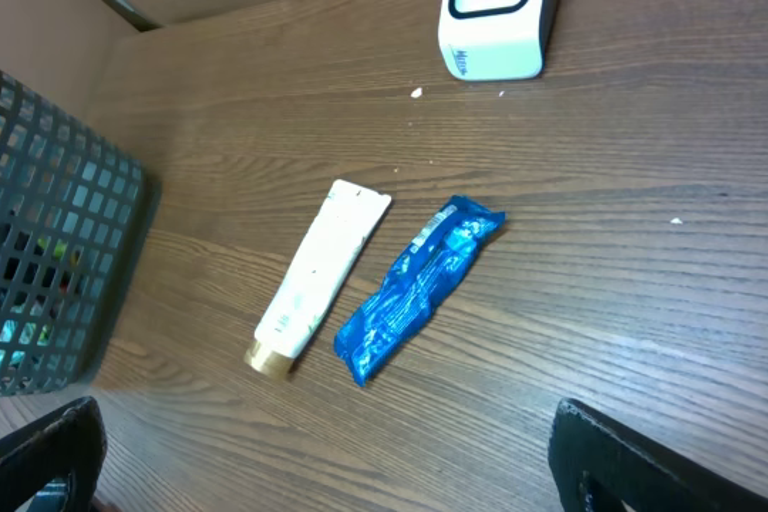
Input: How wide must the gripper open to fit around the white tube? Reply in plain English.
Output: It's about 5.5 cm across.
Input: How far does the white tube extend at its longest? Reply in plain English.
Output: Approximately 21.3 cm.
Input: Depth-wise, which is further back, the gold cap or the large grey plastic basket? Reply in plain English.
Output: That would be the large grey plastic basket.
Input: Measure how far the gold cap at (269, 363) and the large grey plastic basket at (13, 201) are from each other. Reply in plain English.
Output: About 36.1 cm apart.
